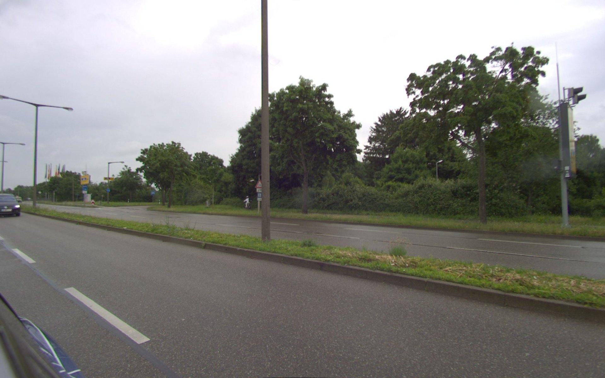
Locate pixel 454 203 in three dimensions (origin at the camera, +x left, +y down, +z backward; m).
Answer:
(-11.42, 1.08, -22.84)

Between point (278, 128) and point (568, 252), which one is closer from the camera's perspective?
point (568, 252)

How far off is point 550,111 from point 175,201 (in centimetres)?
5324

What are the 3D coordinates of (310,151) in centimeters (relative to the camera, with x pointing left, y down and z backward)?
(-100, -270, -2433)

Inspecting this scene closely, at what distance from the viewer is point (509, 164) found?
22.7 m

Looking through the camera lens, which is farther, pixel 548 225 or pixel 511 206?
pixel 511 206

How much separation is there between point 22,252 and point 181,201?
4771 cm

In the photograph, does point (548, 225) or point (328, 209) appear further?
point (328, 209)

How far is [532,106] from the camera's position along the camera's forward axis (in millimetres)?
14769

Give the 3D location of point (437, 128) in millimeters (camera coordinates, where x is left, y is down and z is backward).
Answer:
(-7408, -3044, -16699)

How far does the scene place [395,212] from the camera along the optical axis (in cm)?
2510

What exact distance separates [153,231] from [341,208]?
19.8 m

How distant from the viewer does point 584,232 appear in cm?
1276

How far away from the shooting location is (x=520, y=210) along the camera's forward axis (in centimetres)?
2040

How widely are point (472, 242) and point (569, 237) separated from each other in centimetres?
533

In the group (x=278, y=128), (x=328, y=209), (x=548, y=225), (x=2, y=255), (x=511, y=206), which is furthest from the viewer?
(x=328, y=209)

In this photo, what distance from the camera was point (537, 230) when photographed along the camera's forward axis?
13789 mm

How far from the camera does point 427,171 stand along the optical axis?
39204 millimetres

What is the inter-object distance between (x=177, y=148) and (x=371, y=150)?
101 ft

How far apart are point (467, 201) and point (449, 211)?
138 centimetres

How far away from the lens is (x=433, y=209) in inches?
902

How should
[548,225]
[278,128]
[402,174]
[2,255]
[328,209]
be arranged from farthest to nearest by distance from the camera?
[402,174]
[328,209]
[278,128]
[548,225]
[2,255]

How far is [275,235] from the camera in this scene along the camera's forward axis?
38.9 feet
